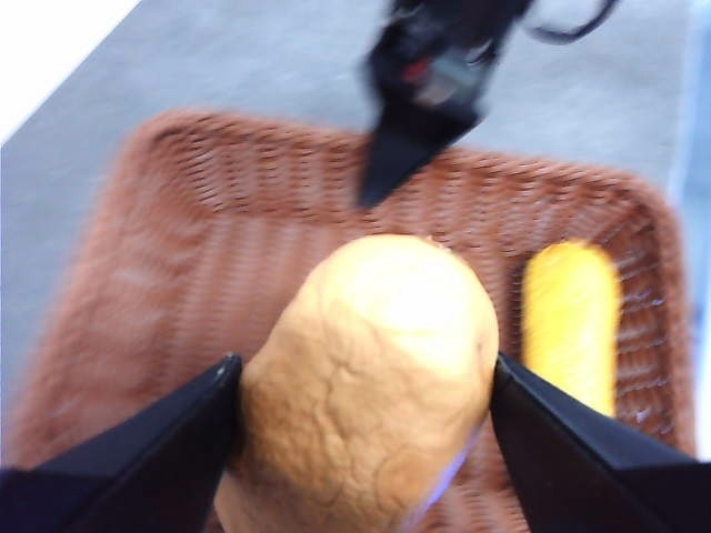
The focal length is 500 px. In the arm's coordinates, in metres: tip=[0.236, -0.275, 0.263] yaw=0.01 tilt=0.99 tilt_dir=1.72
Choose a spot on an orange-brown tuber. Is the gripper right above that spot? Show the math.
Orange-brown tuber: pixel (372, 376)
Spot straight below the gripper: (363, 369)
Gap right in the picture: about 0.006 m
Gap up in the picture: about -0.011 m
Picture right, in the arm's axes = (cos(yaw), sin(yaw)) = (cos(0.01), sin(0.01)) = (1.000, 0.010)
Picture up, in the arm's axes = (-sin(yaw), cos(yaw)) = (-0.010, 1.000)
Move = gap right * picture right + gap up * picture up = 0.006 * (1.000, 0.010) + (-0.011) * (-0.010, 1.000) = (0.006, -0.011) m
New position = tip + move = (0.236, -0.275) + (0.006, -0.011) = (0.242, -0.286) m
Length of the move = sqrt(0.006^2 + (-0.011)^2) = 0.013 m
Lined up (within 0.02 m)? 0.013 < 0.02, so yes
